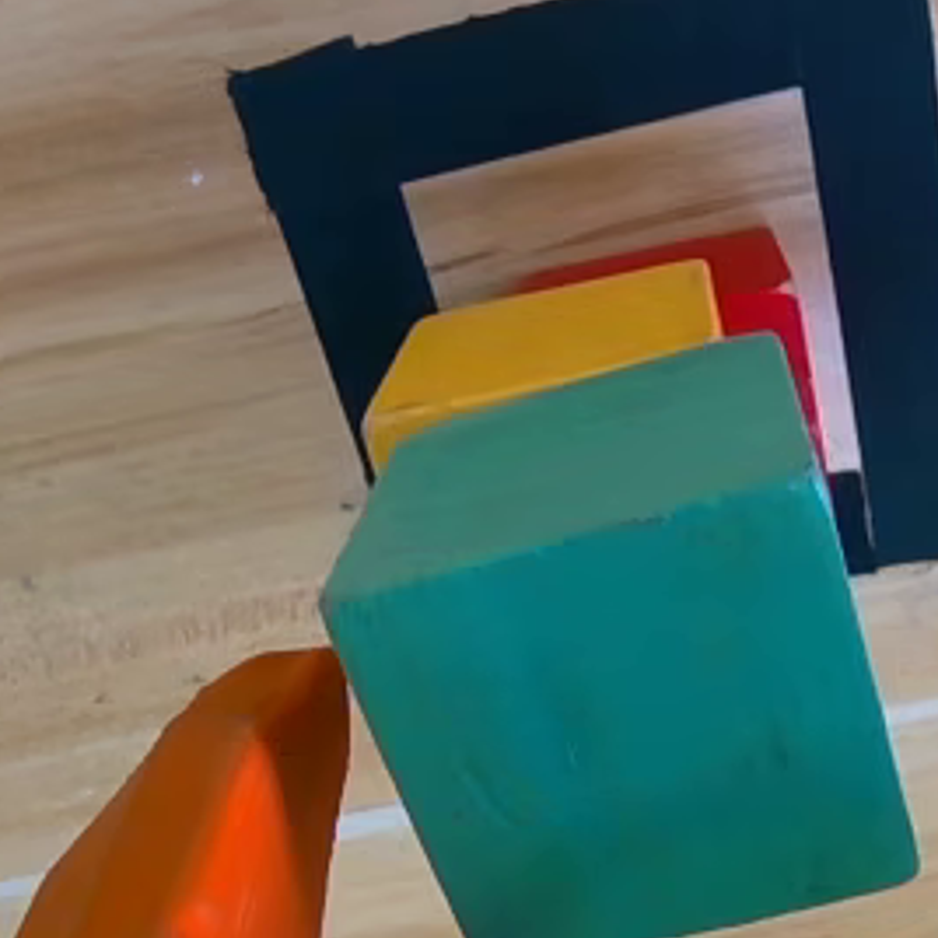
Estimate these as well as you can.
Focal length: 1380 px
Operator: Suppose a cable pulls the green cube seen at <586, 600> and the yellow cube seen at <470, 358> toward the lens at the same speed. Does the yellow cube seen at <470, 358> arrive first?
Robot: No.
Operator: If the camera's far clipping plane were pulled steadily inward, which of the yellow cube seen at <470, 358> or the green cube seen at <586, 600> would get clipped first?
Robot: The yellow cube.
